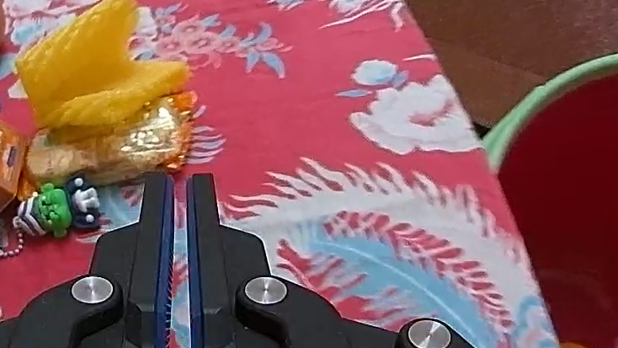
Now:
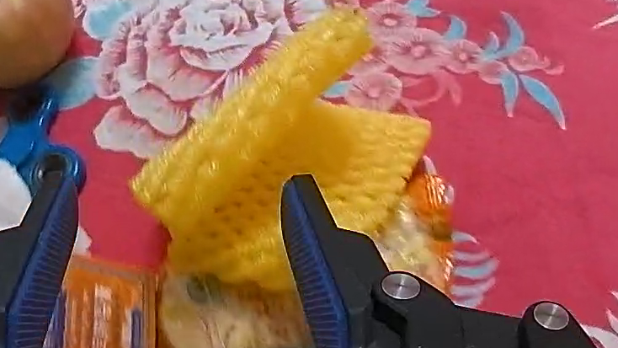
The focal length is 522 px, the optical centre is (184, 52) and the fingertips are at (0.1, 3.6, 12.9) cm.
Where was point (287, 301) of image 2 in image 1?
[91, 141]
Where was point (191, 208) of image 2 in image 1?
[39, 88]
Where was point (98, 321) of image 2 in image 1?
out of view
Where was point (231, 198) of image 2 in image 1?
[62, 87]
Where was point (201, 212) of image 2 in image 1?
[46, 93]
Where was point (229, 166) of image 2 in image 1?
[55, 64]
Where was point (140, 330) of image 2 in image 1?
[13, 157]
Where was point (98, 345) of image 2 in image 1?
out of view
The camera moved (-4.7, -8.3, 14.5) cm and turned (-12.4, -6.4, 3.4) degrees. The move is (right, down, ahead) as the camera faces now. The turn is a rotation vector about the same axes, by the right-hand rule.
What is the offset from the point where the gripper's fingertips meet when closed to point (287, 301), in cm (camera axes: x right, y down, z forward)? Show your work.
Match in image 1: (91, 141)
Lens distortion: large, but it has little effect on this depth
With the camera's turn undone = (91, 141) rotated by (12.4, 6.4, -3.4) degrees = (153, 30)
Parallax in y = 30 − 301 = -271 px
Pixels from centre = 30 − 52 = -22 px
Depth = (focal length × move down − pixels from centre × move ahead) ÷ parallax = (522 × (-8.3) − (-22) × 14.5) ÷ (-271) = (-4332.6 − (-319)) ÷ (-271) = -4013.6 ÷ (-271) = 14.8 cm
Right of the camera ≈ 3.2 cm
Down from the camera ≈ 7.8 cm
From the fingertips = (right, down, depth) − fingertips = (3.2, 7.8, 14.8) − (0.1, 3.6, 12.9) = (3.1, 4.2, 1.9) cm
Between the fingers? no
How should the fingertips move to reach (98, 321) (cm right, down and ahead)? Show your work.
Match in image 1: out of view, so can't triangulate
Depth ≈ 13.6 cm
Right of the camera ≈ -2.5 cm
Down from the camera ≈ 7.8 cm
From the fingertips = (right, down, depth) − fingertips = (-2.5, 7.8, 13.6) − (0.1, 3.6, 12.9) = (-2.6, 4.2, 0.7) cm
Between the fingers? no
